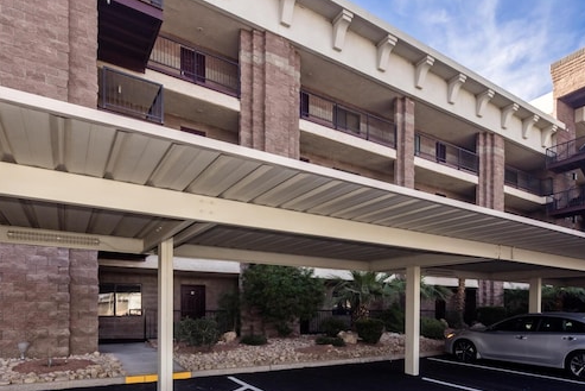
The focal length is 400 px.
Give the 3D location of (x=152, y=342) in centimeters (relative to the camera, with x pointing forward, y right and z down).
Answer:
(1340, -478, 502)

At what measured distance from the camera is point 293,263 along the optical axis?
9.91m

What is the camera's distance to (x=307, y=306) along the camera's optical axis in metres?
14.2

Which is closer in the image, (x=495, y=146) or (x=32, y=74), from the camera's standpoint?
(x=32, y=74)

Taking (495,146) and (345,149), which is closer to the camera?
(345,149)

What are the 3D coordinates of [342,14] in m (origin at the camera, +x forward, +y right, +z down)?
(17.50, 2.11, -7.70)

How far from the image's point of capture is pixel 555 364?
386 inches

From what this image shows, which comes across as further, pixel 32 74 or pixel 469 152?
pixel 469 152

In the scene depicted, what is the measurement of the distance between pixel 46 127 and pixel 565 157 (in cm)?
3267

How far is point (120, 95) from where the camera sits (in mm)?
14186

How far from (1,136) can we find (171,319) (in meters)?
3.89

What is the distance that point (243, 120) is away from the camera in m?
16.1

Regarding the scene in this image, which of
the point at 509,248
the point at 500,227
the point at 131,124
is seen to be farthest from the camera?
the point at 509,248

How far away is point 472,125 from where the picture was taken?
78.3 ft

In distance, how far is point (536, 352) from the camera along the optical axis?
1013cm

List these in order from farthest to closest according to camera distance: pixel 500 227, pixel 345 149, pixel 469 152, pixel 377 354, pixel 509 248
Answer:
pixel 469 152, pixel 345 149, pixel 377 354, pixel 509 248, pixel 500 227

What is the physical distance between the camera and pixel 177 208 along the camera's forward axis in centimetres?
529

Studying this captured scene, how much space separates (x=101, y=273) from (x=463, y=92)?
2100 centimetres

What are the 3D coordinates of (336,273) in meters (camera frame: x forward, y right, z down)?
(19.49, 2.11, 3.80)

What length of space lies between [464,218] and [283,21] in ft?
41.5

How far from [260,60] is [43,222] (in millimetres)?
11733

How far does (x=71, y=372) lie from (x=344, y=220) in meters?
6.56

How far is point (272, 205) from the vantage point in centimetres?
599
